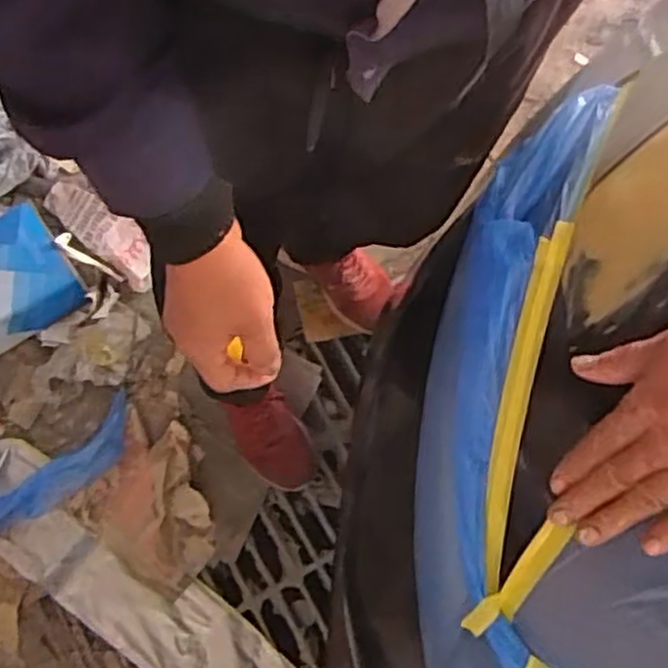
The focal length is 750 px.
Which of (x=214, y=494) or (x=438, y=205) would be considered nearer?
(x=438, y=205)

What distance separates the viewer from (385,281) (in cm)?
129.6

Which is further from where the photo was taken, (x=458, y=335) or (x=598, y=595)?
(x=458, y=335)

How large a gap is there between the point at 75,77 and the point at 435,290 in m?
0.45

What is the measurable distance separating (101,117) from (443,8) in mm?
213

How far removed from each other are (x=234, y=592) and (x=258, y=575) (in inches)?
1.83

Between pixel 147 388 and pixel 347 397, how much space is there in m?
0.34

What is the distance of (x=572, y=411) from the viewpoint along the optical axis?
567 mm

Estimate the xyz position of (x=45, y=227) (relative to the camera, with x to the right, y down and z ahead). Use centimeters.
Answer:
(-46.6, -17.2, 117.8)

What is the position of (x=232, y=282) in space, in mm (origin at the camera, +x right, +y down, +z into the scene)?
(-71, -36, 515)

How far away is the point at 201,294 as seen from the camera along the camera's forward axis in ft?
1.66

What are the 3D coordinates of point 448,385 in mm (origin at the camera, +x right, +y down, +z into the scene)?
(95, 43, 645)

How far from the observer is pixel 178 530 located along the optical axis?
3.885 feet

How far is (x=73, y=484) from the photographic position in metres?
1.16

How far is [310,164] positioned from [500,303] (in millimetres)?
202

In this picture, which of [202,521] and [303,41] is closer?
[303,41]

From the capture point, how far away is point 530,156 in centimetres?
65.4

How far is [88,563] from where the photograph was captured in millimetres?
1178

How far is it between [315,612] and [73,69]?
102.1cm

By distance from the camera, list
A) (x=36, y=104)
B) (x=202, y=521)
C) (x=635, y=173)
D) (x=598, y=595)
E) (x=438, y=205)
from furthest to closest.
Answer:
(x=202, y=521) > (x=438, y=205) > (x=635, y=173) > (x=598, y=595) > (x=36, y=104)

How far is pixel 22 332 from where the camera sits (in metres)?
1.21

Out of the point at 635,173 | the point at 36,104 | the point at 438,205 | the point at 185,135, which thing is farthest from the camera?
the point at 438,205

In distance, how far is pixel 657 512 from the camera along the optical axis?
0.50 metres
